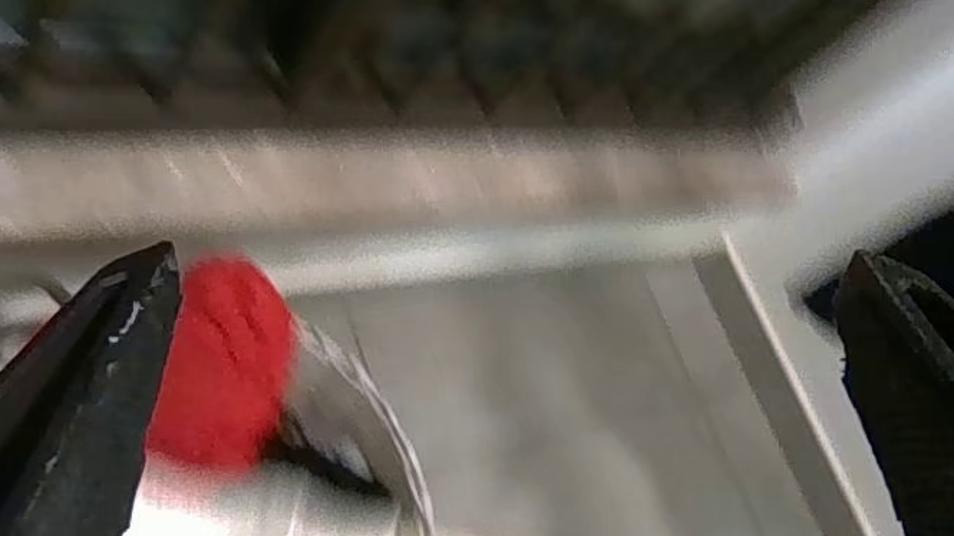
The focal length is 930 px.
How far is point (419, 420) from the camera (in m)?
1.236
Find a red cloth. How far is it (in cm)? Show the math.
Pixel: (214, 424)
Endpoints: (205, 466), (249, 263)
Apparent size = sqrt((249 - 205)**2 + (466 - 263)**2) = 208 px
Real size ~ 16.5 cm
Depth = focal length * real size / apparent size = 930 * 16.5 / 208 = 73.8 cm
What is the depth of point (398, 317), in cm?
129.0
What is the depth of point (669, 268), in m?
1.645
